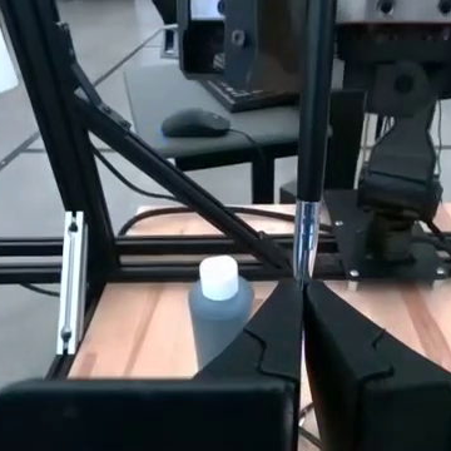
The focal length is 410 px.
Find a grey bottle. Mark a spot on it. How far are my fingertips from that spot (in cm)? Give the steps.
Where the fingertips would meet: pixel (302, 296), depth ≈ 10.9 cm
Grey bottle: pixel (222, 293), depth ≈ 29.0 cm
Forward = object depth - fingertip depth = 29.0 - 10.9 = 18.1 cm
Right of the fingertips ≈ -3.9 cm
Down from the fingertips ≈ 2.9 cm
Distance = sqrt(forward^2 + right^2 + down^2) = sqrt(18.1^2 + (-3.9)^2 + 2.9^2) = 18.7 cm
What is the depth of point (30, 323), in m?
1.527
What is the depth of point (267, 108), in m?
0.834
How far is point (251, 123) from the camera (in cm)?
77.1
